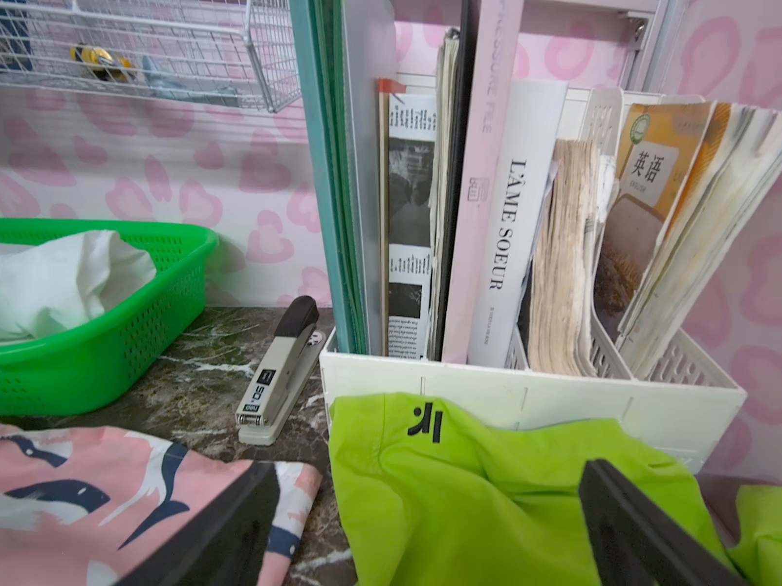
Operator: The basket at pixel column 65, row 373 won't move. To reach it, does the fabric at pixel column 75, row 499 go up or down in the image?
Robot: Up.
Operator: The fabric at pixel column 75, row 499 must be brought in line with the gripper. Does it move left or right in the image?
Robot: Right.
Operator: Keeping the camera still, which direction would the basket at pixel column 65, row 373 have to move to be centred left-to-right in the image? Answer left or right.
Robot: Right.
